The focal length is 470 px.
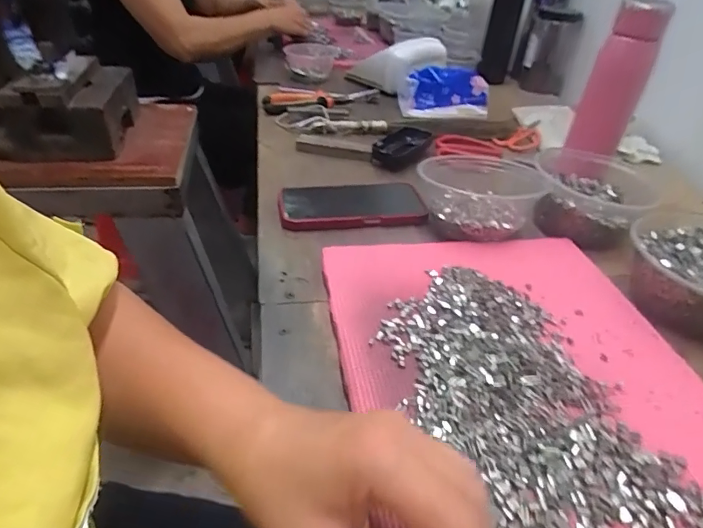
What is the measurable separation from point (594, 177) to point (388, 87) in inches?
17.97

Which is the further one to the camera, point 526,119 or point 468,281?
point 526,119

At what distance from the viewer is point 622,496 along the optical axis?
277 mm

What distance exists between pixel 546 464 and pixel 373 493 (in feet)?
0.522

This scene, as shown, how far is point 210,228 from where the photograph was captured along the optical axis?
3.367 feet

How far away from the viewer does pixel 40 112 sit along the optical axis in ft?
2.076

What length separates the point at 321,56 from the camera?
3.101 feet

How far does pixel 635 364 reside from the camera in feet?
1.213

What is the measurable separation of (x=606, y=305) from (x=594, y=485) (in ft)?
0.601

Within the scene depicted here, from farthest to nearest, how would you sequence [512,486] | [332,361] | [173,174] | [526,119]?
[526,119] → [173,174] → [332,361] → [512,486]

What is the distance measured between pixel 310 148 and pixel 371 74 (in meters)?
0.359

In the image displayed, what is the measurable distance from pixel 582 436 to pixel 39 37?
2.582ft

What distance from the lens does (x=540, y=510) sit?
0.269 metres

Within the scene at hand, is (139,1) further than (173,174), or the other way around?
(139,1)

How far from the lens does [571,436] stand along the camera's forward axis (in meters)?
0.306

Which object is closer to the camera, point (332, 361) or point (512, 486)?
point (512, 486)

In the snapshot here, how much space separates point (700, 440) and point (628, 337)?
0.300 feet

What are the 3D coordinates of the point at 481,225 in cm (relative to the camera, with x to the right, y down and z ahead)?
(13.3, -4.0, 48.3)

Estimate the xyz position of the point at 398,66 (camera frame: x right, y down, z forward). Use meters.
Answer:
(0.091, -0.379, 0.900)

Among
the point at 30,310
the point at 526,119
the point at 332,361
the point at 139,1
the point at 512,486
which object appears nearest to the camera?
the point at 30,310

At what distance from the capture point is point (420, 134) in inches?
27.93

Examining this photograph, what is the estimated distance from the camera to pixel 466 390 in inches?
12.96

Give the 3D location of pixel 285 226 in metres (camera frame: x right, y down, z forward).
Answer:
(-0.072, -0.041, 0.510)
